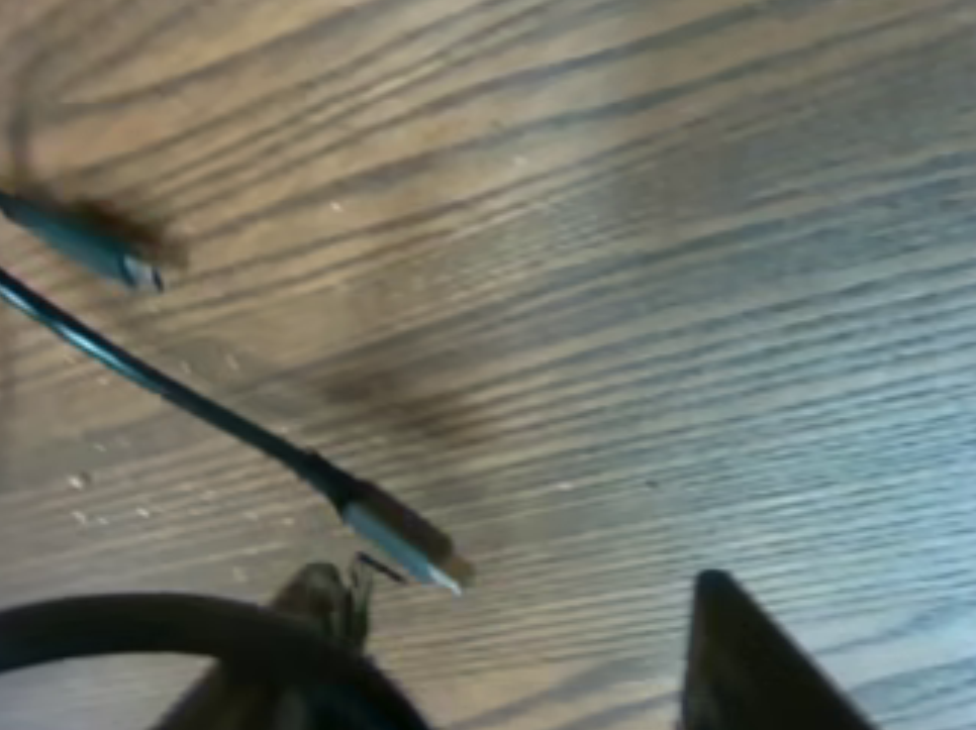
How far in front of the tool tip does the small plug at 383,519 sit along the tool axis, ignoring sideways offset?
10.7 centimeters

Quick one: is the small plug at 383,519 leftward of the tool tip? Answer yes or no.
Yes

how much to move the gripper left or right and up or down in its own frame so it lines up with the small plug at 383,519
Left 3.6 centimeters and down 7.7 centimeters

